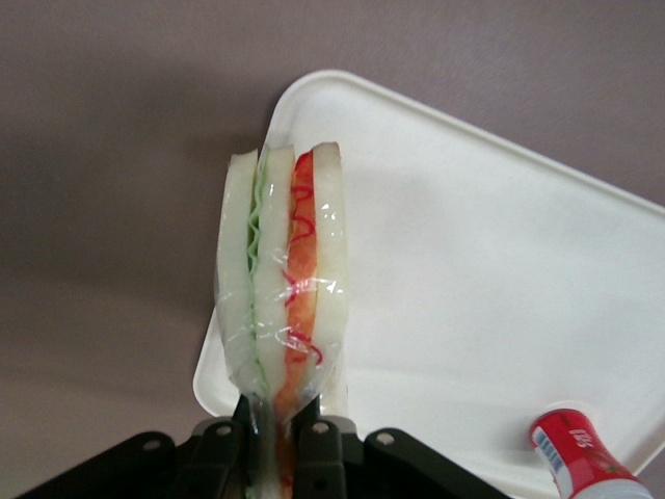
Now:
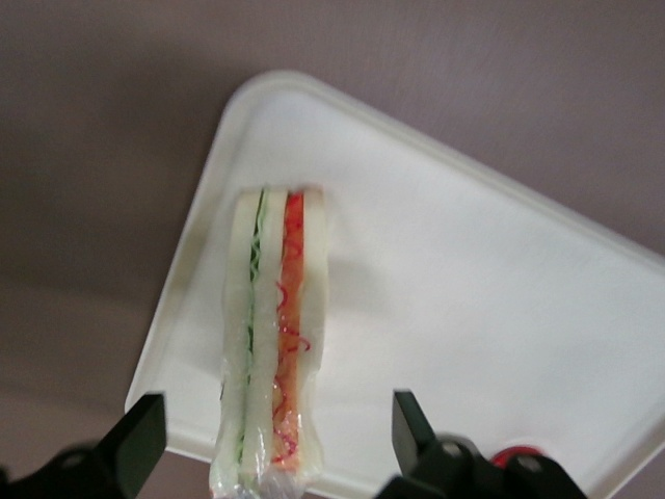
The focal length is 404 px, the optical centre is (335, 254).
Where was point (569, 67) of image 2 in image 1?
[588, 44]
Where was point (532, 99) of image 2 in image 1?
[553, 77]
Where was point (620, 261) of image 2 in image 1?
[649, 224]
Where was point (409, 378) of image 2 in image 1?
[452, 347]
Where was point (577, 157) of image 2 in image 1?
[600, 128]
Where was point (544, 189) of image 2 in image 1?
[570, 161]
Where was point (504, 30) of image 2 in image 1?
[523, 16]
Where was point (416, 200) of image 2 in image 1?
[449, 178]
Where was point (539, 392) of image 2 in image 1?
[577, 355]
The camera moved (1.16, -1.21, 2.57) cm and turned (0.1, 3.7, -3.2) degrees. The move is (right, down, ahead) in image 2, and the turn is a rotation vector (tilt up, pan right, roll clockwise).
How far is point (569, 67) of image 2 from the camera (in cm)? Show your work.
Same point in image 1: (588, 44)
Lens distortion: small
With the camera's turn undone = (588, 44) rotated by (-0.1, -3.7, 3.2) degrees = (564, 66)
Parallax in x = 564 - 569 = -5 px, too small to triangulate
Depth by eye ≈ 20.7 cm
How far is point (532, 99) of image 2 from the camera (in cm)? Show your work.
Same point in image 1: (553, 77)
Lens distortion: small
With the camera's turn undone = (553, 77) rotated by (-0.1, -3.7, 3.2) degrees = (529, 95)
Parallax in y = 95 - 99 = -4 px, too small to triangulate
Depth by eye ≈ 21.3 cm
